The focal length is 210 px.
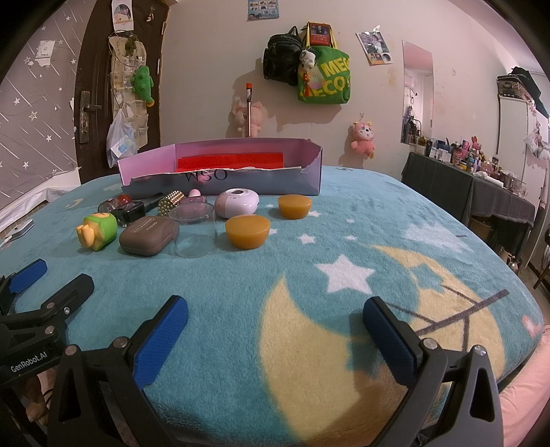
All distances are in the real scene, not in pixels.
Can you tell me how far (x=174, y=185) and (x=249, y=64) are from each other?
4.241 feet

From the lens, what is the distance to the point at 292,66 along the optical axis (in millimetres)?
905

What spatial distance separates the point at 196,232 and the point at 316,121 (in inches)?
52.93

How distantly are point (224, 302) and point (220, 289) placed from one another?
1.2 centimetres

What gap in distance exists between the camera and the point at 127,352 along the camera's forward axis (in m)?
0.057

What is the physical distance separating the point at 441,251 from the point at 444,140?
176.7 cm

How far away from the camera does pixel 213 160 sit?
45.2 cm

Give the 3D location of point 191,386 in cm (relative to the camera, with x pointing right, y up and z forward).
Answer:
(-3.7, -6.5, 7.1)

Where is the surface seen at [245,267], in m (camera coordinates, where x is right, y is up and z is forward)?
(-0.021, -0.020, 0.149)

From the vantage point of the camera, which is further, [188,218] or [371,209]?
[371,209]

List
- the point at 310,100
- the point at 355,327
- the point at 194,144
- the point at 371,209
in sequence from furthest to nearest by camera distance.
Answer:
the point at 310,100
the point at 194,144
the point at 371,209
the point at 355,327

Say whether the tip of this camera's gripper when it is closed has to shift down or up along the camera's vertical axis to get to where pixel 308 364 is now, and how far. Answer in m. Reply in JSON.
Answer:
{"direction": "down", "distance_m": 0.022}

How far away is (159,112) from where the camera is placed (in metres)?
1.160

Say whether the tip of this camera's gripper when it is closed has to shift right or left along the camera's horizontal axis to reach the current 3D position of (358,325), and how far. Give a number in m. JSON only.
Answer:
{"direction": "right", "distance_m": 0.045}

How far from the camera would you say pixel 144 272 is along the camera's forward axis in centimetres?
13.8

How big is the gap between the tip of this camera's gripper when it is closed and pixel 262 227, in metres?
0.061

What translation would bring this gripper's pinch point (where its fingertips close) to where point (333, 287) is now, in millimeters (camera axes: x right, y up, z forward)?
(37, 5, 1)

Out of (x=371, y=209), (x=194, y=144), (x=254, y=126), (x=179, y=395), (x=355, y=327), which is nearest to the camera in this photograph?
(x=179, y=395)

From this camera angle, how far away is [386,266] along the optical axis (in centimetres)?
14.7

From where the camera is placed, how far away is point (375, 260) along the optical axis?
0.155 metres

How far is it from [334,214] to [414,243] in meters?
0.096

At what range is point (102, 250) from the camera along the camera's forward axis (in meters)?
0.159

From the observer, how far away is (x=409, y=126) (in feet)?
3.812

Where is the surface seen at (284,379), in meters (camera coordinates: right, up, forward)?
(0.004, -0.062, 0.078)

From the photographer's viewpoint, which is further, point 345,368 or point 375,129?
point 375,129

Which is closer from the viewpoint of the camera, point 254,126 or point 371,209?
point 371,209

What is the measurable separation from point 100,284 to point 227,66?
4.869 ft
